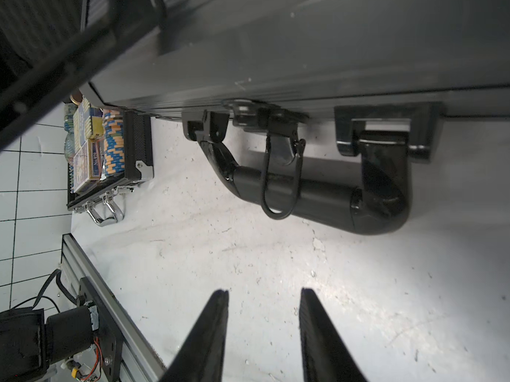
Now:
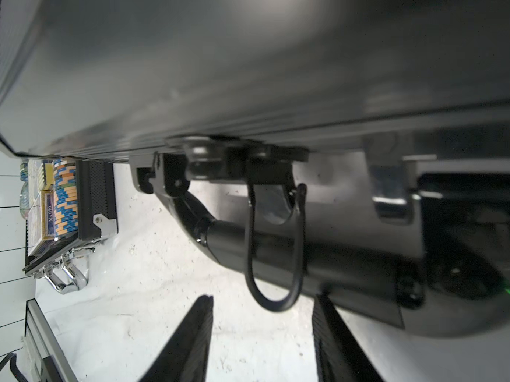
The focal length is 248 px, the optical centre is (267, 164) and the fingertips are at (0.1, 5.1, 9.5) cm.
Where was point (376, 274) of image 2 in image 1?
[340, 195]
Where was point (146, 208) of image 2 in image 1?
[179, 158]
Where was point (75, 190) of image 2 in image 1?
[122, 139]
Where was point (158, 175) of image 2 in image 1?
[205, 126]
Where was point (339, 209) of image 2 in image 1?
[326, 161]
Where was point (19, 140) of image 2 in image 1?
[110, 94]
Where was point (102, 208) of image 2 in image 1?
[142, 156]
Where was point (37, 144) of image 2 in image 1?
[124, 98]
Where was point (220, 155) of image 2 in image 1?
[255, 112]
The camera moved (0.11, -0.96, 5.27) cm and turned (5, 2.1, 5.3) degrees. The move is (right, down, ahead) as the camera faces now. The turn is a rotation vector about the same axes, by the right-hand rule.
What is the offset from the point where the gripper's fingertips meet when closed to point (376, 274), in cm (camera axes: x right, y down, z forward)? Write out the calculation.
In image 1: (340, 195)
Lens distortion: small
Corrected for the turn = (340, 195) rotated by (-5, -2.1, -5.3) degrees = (335, 210)
Disparity in y = 210 - 274 = -64 px
Pixels from centre = 210 - 164 = 46 px
Depth = (focal length · move down - pixels from centre · move ahead) / disparity = (248 · (-0.96) - 46 · 5.27) / (-64) = (-238.08 - 242.42) / (-64) = -480.5 / (-64) = 7.5 cm
Right of the camera ≈ 3.3 cm
Down from the camera ≈ 3.1 cm
Offset = (right, down, depth) - fingertips = (3.3, 3.1, 7.5) - (0.1, 5.1, 9.5) = (3.2, -2.0, -2.0) cm
Between the fingers? no
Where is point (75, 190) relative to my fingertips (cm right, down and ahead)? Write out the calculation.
In image 1: (122, 139)
Lens distortion: small
Corrected for the turn = (122, 139) rotated by (-5, -2.1, -5.3) degrees = (109, 175)
Disparity in x = 109 - 75 = 34 px
Pixels from centre = 109 - 267 = -158 px
Depth = (focal length · move right - pixels from centre · move ahead) / disparity = (248 · 0.11 - (-158) · 5.27) / 34 = (27.28 - (-832.66)) / 34 = 859.94 / 34 = 25.3 cm
Right of the camera ≈ -19.6 cm
Down from the camera ≈ 2.5 cm
Offset = (right, down, depth) - fingertips = (-19.6, 2.5, 25.3) - (0.1, 5.1, 9.5) = (-19.7, -2.6, 15.8) cm
Between the fingers? no
